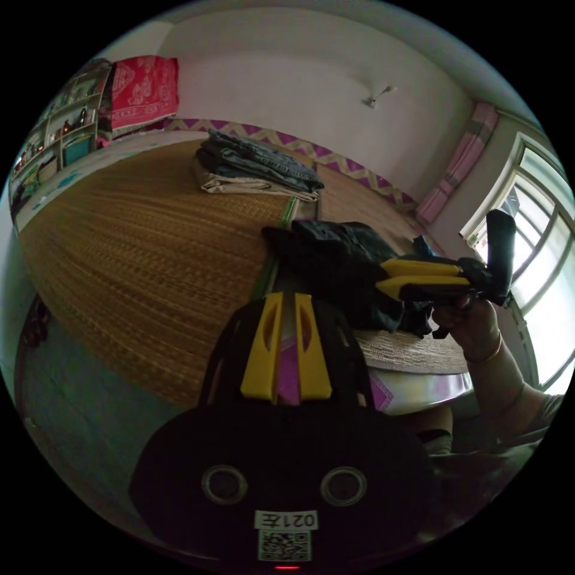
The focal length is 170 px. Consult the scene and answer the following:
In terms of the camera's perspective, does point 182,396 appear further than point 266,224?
No

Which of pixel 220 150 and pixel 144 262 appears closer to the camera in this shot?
pixel 144 262

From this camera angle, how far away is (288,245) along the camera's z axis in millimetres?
333

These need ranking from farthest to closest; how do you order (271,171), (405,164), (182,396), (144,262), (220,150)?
(405,164)
(271,171)
(220,150)
(144,262)
(182,396)

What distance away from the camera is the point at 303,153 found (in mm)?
1730

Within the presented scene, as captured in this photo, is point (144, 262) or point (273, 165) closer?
point (144, 262)

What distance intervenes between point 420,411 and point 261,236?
1.848 ft

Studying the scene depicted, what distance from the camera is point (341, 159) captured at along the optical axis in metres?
1.727

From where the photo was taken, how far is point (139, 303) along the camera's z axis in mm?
191

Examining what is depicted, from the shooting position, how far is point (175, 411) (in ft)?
0.473

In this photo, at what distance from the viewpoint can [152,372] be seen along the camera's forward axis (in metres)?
0.154

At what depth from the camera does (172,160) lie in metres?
0.557

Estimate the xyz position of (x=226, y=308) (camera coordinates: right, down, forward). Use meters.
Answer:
(-0.098, 0.025, 0.243)

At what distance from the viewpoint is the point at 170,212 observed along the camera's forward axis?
1.088 feet

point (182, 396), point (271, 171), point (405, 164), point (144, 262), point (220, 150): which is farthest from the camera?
point (405, 164)

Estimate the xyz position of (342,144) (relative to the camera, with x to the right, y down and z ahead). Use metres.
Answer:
(0.620, -1.812, 1.567)

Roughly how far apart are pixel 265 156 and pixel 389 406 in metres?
0.714

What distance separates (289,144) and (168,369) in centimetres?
245.0

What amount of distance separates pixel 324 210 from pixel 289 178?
195 millimetres

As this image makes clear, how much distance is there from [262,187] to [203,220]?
0.916 ft

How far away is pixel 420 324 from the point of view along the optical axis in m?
0.374

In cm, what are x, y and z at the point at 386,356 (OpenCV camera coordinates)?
(20.2, 13.9, 31.6)

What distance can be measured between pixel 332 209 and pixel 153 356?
77.0 centimetres
